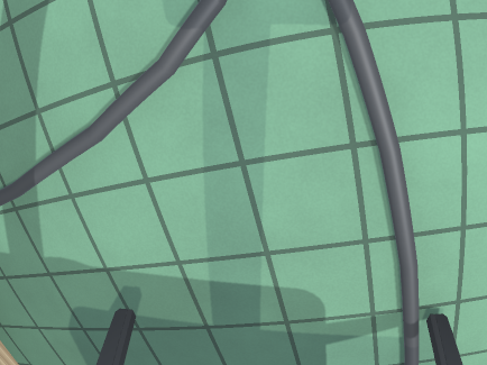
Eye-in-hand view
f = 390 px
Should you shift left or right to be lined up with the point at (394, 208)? From what I can see, right.
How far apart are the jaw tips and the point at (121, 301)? My estimate: 2.5in.
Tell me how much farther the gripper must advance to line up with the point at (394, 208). 0.4in along the approach axis.
